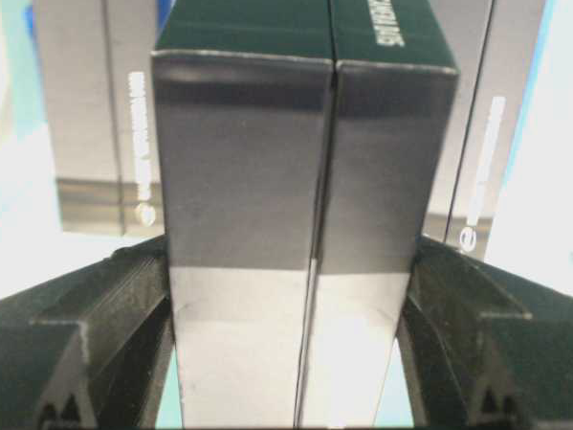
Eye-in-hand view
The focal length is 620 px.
Who is nearer to the camera, the spot at pixel <253, 50> or the spot at pixel <106, 221>? Answer in JSON.
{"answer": "spot at pixel <253, 50>"}

please estimate depth for the spot at pixel <172, 36>
[m] Answer in JSON.
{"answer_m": 0.092}

Give the depth of the spot at pixel <452, 346> relative to the camera. [m] Answer in JSON.
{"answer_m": 0.104}

Which is more close to camera, the spot at pixel <219, 214> or the spot at pixel <289, 402>? Answer in JSON.
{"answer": "spot at pixel <219, 214>"}

In this picture, how far from the camera is the spot at pixel <389, 297> in m? Answer in JSON.
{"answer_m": 0.129}

